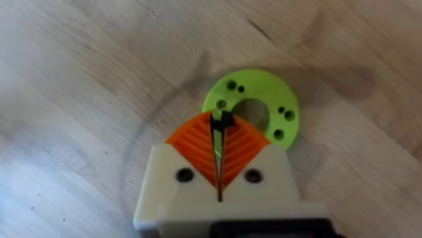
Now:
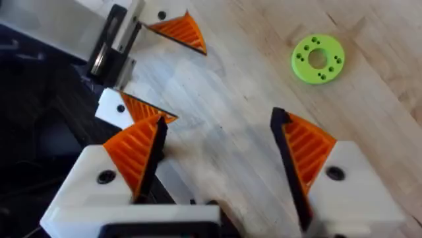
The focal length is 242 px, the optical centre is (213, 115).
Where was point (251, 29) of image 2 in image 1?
[118, 82]
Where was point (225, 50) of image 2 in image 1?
[82, 131]
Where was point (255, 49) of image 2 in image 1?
[135, 118]
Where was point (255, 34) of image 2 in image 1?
[127, 89]
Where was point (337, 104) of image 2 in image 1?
[304, 188]
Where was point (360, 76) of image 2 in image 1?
[335, 127]
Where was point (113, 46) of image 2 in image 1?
out of view
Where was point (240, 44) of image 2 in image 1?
[105, 114]
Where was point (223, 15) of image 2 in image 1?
[61, 66]
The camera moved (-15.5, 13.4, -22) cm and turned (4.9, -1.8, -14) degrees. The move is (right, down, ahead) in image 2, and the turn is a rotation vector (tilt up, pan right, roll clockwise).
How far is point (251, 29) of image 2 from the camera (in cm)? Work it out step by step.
Same point in image 1: (118, 82)
Lens distortion: small
Without the rotation = (118, 82) rotated by (-4.9, 1.8, 14) degrees = (136, 82)
Parallax in x = 136 - 251 = -115 px
Pixels from centre = 136 - 213 = -77 px
Depth = (focal length * move right - pixels from centre * move ahead) / parallax = (242 * (-15.5) - (-77) * (-22)) / (-115) = (-3751 - 1694) / (-115) = -5445 / (-115) = 47.3 cm
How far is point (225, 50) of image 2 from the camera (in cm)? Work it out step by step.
Same point in image 1: (82, 131)
Lens distortion: small
Without the rotation = (82, 131) rotated by (-4.9, 1.8, 14) degrees = (89, 120)
Parallax in x = 89 - 225 = -136 px
Pixels from centre = 89 - 213 = -124 px
Depth = (focal length * move right - pixels from centre * move ahead) / parallax = (242 * (-15.5) - (-124) * (-22)) / (-136) = (-3751 - 2728) / (-136) = -6479 / (-136) = 47.6 cm
